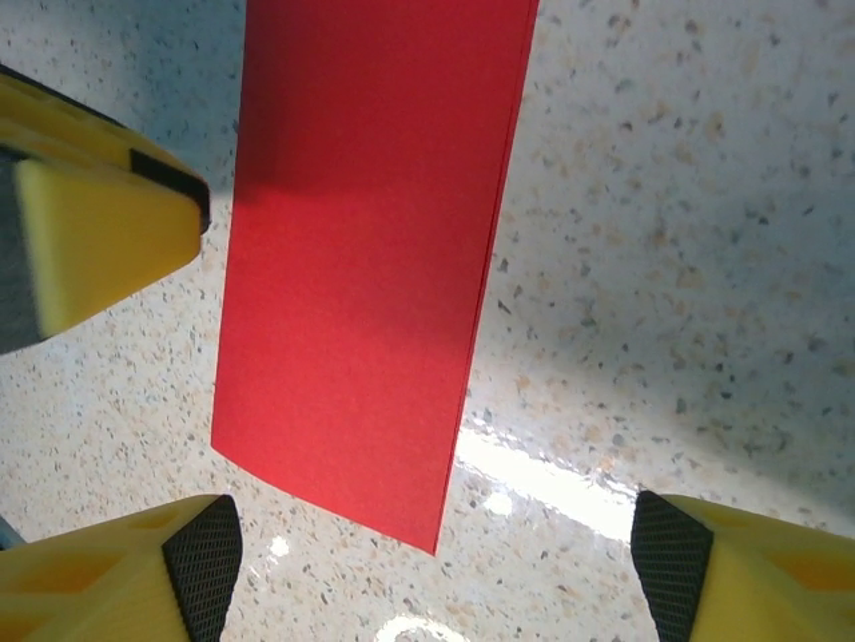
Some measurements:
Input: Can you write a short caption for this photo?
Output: Yellow and black gripper parts surround a flat red item on a speckled surface.
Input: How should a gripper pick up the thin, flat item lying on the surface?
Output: Pinch it gently by an edge so that it doesn't crease or tear.
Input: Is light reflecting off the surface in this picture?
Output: Yes, there are bright white reflections on it.
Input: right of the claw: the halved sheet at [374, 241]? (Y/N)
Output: N.
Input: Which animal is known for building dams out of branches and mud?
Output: The beaver is known for building dams.
